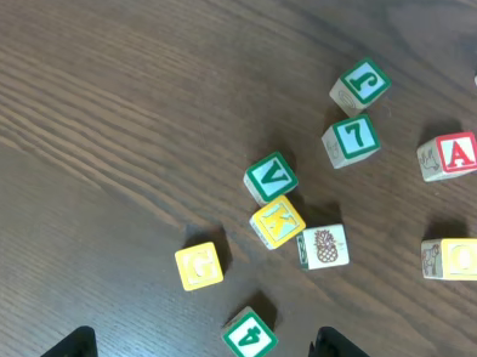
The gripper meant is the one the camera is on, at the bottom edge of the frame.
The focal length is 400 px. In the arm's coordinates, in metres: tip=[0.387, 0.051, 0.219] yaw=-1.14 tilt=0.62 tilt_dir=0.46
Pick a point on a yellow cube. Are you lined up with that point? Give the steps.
Yellow cube: pixel (199, 265)
Going straight down, the gripper lands at: (204, 296)
Error right in the picture ≈ -0.003 m
Error up in the picture ≈ 0.025 m
Picture right, in the arm's axes = (cos(yaw), sin(yaw)) = (cos(-1.14), sin(-1.14)) = (0.418, -0.909)
Picture up, in the arm's axes = (-sin(yaw), cos(yaw)) = (0.909, 0.418)
Move = error right * picture right + error up * picture up = -0.003 * (0.418, -0.909) + 0.025 * (0.909, 0.418) = (0.021, 0.013) m
New position = tip + move = (0.387, 0.051) + (0.021, 0.013) = (0.408, 0.064) m
Distance to move = sqrt(0.021^2 + 0.013^2) = 0.025 m
Lined up (within 0.02 m)? 0.025 >= 0.02, so no
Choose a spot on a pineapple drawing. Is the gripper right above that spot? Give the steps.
Pineapple drawing: pixel (323, 239)
Going straight down, the gripper lands at: (204, 296)
Error right in the picture ≈ 0.088 m
Error up in the picture ≈ 0.044 m
Picture right, in the arm's axes = (cos(yaw), sin(yaw)) = (cos(-1.14), sin(-1.14)) = (0.418, -0.909)
Picture up, in the arm's axes = (-sin(yaw), cos(yaw)) = (0.909, 0.418)
Move = error right * picture right + error up * picture up = 0.088 * (0.418, -0.909) + 0.044 * (0.909, 0.418) = (0.077, -0.062) m
New position = tip + move = (0.387, 0.051) + (0.077, -0.062) = (0.464, -0.011) m
Distance to move = sqrt(0.077^2 + (-0.062)^2) = 0.099 m
Lined up (within 0.02 m)? 0.099 >= 0.02, so no
